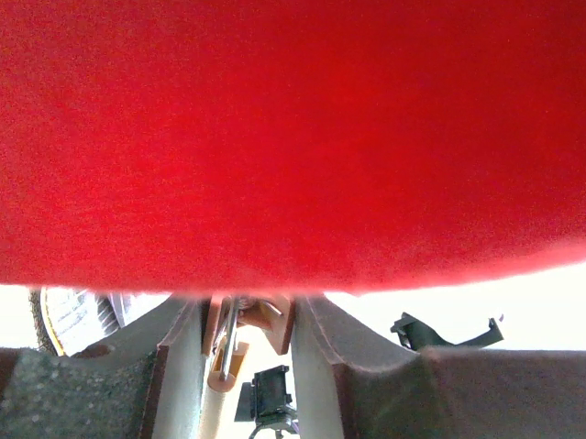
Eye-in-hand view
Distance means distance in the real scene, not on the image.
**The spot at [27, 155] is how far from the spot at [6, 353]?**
Roughly 4.5 centimetres.

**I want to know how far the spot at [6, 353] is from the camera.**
Roughly 3.1 centimetres.

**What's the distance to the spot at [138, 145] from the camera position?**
Roughly 6.7 centimetres.

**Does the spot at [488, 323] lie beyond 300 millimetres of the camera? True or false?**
True.

